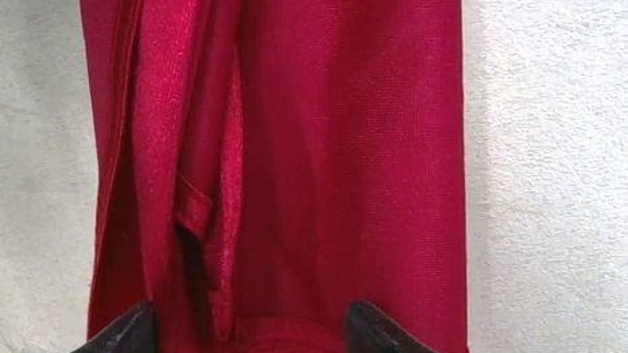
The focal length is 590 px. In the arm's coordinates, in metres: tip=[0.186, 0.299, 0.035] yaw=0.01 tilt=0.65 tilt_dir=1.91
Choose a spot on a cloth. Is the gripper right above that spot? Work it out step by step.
Cloth: pixel (274, 24)
Spot straight below the gripper: (265, 292)
Offset right in the picture: about 0.002 m
Offset up in the picture: about 0.070 m
Picture right, in the arm's axes = (cos(yaw), sin(yaw)) = (cos(0.01), sin(0.01)) = (1.000, 0.010)
Picture up, in the arm's axes = (-sin(yaw), cos(yaw)) = (-0.010, 1.000)
Move = offset right * picture right + offset up * picture up = 0.002 * (1.000, 0.010) + 0.070 * (-0.010, 1.000) = (0.001, 0.070) m
New position = tip + move = (0.186, 0.299) + (0.001, 0.070) = (0.187, 0.369) m
Distance to move = sqrt(0.001^2 + 0.070^2) = 0.070 m
Lined up (within 0.02 m)? 0.070 >= 0.02, so no
